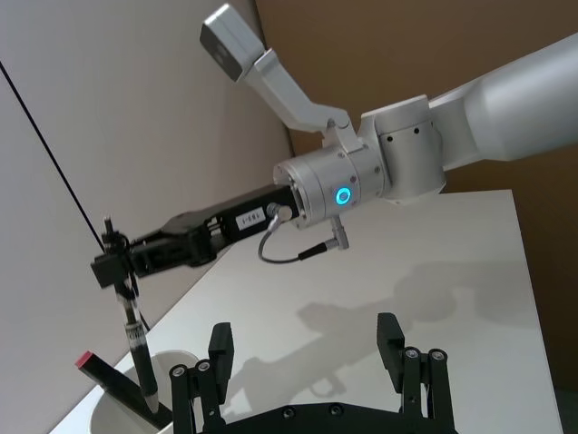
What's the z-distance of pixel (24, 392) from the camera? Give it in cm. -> 40.4 cm
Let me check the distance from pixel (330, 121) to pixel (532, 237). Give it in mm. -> 693 mm
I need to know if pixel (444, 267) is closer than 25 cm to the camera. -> no
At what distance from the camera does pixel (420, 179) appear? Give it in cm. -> 29.9 cm
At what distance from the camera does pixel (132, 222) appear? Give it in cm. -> 53.4 cm
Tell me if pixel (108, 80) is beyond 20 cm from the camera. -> yes
